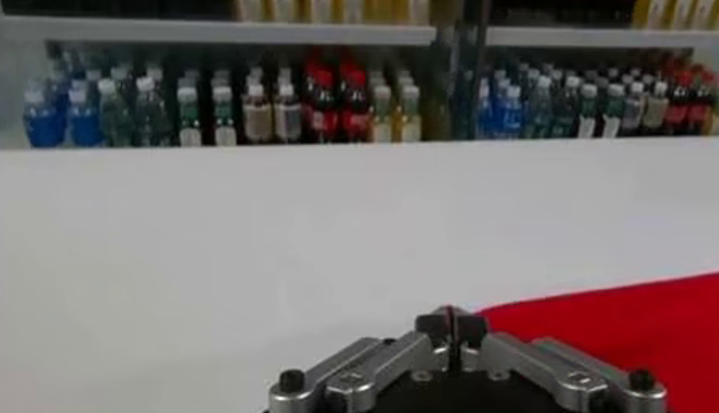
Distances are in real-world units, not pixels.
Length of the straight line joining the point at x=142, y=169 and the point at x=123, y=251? ~0.088 meters
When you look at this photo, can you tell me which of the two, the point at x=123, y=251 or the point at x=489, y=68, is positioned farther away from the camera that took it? the point at x=489, y=68
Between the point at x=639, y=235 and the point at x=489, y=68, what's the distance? ~1.162 meters
